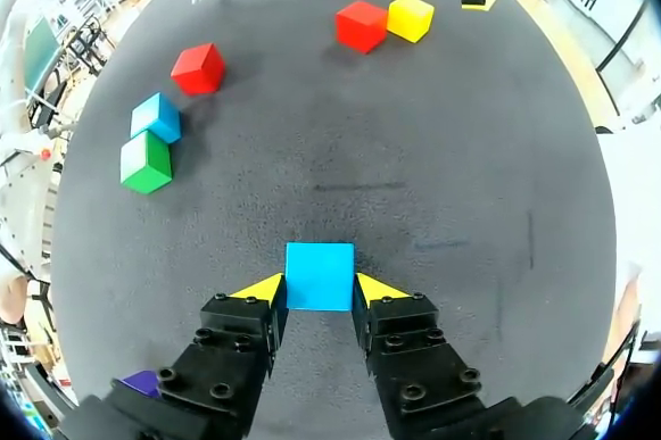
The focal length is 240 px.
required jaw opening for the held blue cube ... 29 millimeters
